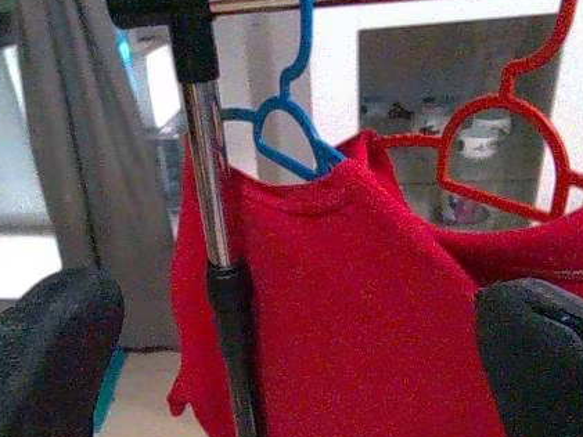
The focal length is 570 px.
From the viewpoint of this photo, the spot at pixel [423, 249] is 254 mm away.
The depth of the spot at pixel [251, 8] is 258 mm.
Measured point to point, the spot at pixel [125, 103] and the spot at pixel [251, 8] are 788 mm apart.
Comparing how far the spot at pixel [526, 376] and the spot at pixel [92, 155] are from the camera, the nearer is the spot at pixel [526, 376].
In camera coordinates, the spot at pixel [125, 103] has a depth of 989 mm.
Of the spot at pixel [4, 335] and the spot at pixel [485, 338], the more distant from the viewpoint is the spot at pixel [485, 338].
